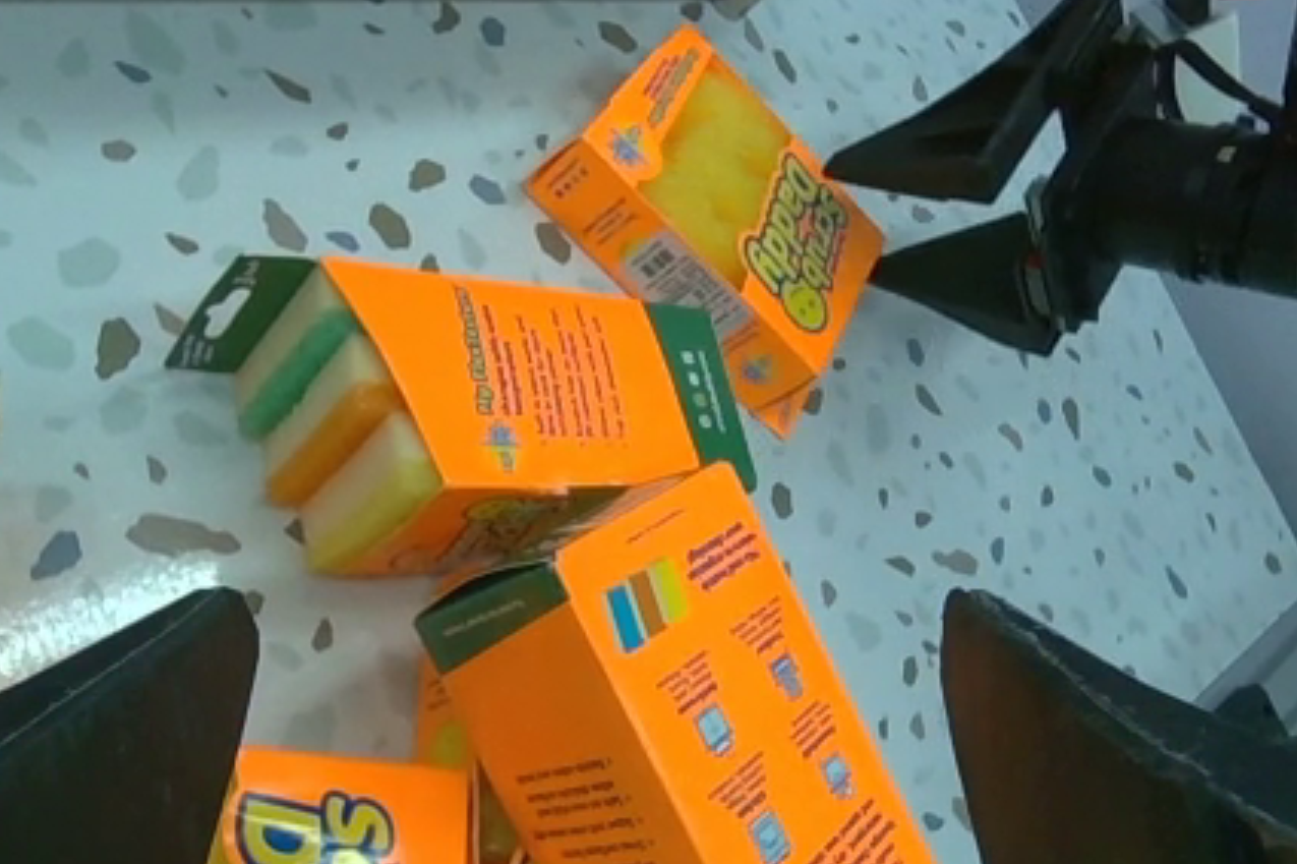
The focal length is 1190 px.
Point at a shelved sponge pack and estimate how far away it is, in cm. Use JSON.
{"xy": [444, 419], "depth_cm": 31.6}
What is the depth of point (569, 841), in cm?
29.9
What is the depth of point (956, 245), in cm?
51.4
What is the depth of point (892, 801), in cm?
31.3
